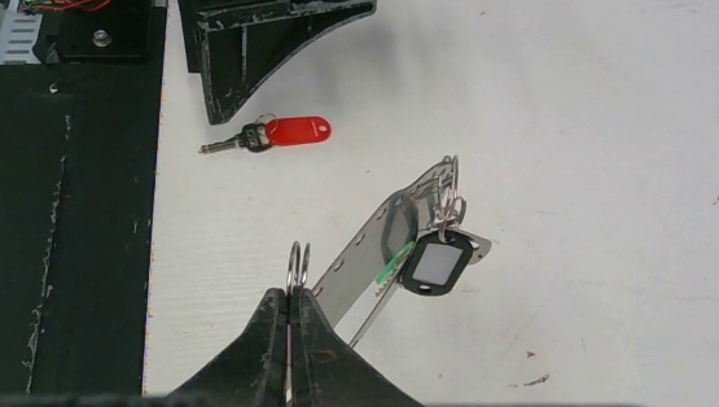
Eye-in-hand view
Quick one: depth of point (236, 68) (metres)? About 0.308 m from the camera.
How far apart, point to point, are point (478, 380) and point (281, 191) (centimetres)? The distance is about 17.3 cm.
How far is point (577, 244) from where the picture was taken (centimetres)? Roughly 39.9 cm from the viewpoint.
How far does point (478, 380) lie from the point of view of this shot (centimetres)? 33.5 cm or so.
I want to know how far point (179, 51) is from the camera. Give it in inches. About 17.1 in from the camera.
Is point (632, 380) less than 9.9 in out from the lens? no
